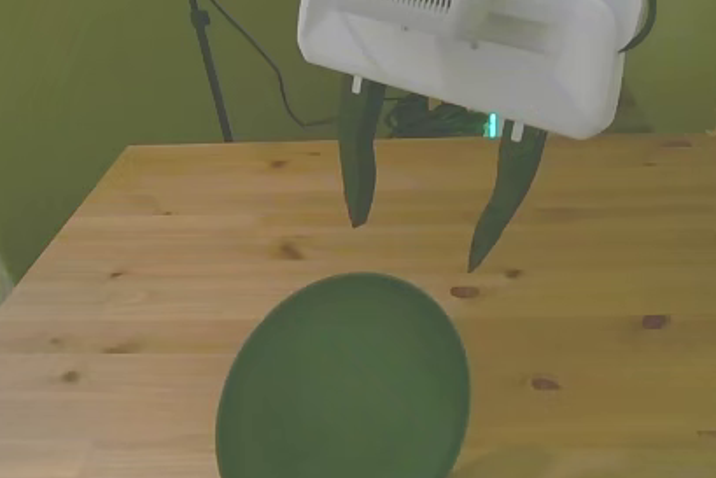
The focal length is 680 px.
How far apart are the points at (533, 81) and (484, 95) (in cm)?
3.0
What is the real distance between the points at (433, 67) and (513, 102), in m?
0.052
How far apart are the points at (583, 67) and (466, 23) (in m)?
0.070
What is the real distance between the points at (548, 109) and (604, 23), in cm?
5.2
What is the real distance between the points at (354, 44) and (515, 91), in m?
0.107
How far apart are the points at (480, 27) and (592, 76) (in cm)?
6.8
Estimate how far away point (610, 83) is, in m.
0.348
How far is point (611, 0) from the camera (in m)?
0.337
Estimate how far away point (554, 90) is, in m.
0.357
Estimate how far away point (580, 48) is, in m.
0.346
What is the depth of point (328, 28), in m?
0.417
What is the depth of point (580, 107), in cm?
35.2
